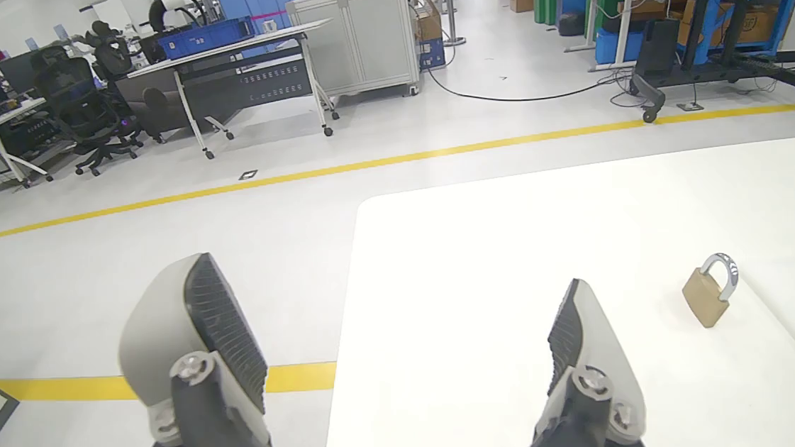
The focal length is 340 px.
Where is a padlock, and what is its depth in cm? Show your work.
Position in the image: (706, 306)
Edge pixels: (692, 272), (729, 301)
Span in the image = √((729 − 692)² + (301 − 272)²) = 47 px
Physical span ≈ 3.9 cm
Depth = focal length × physical span ÷ span in the image = 340 × 3.9 ÷ 47 = 28.2 cm
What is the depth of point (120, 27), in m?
3.13
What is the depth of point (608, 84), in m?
2.48
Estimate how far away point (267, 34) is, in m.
2.33
